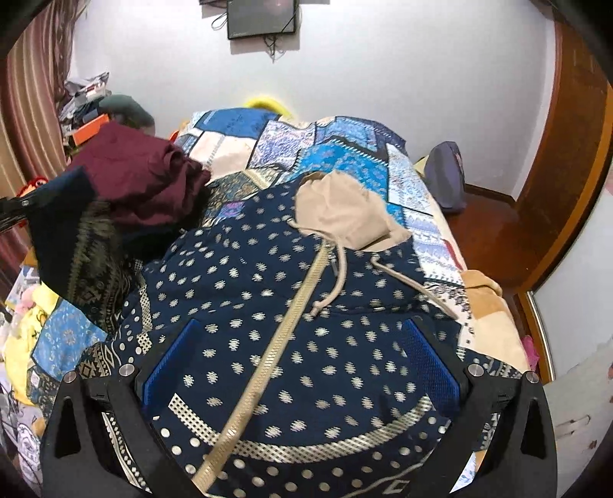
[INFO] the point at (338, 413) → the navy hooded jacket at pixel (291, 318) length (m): 0.11
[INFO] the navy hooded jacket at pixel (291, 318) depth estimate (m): 0.25
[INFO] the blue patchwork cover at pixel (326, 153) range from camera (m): 0.52
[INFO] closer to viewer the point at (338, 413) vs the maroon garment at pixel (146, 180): point at (338, 413)
